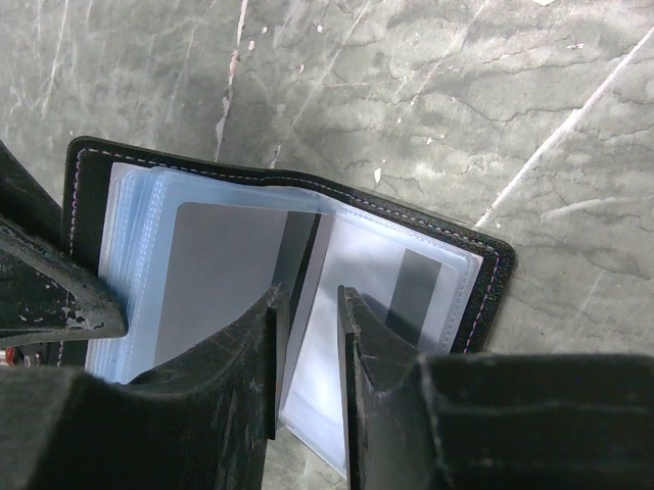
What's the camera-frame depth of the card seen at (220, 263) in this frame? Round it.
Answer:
15 centimeters
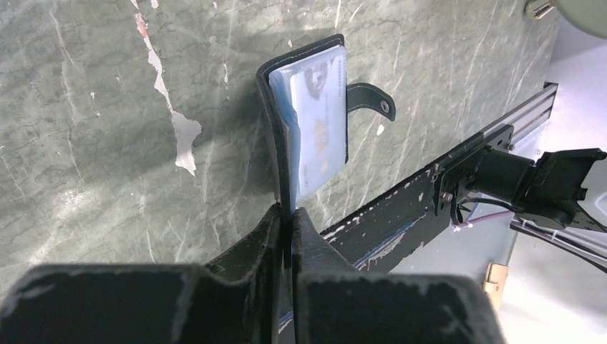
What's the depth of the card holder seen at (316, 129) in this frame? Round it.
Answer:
20 centimeters
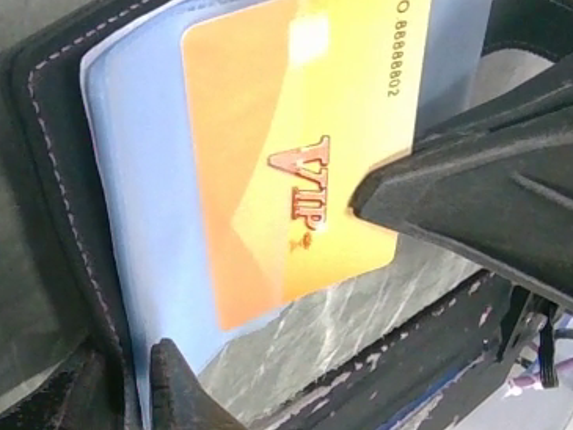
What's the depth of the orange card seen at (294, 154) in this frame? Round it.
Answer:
15 centimeters
